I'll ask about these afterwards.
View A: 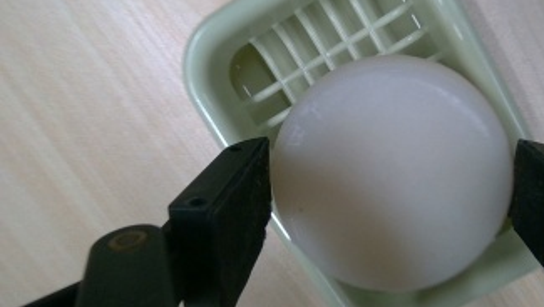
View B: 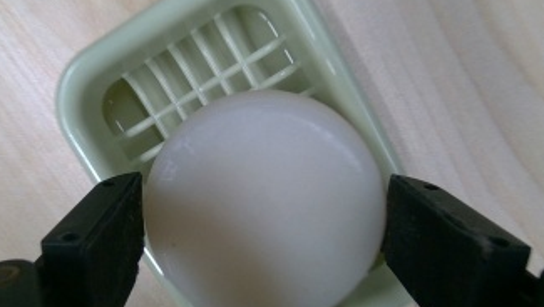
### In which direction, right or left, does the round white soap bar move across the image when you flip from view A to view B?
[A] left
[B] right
[A]

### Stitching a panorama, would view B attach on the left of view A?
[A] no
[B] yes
[A]

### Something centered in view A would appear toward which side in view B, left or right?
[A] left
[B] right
[A]

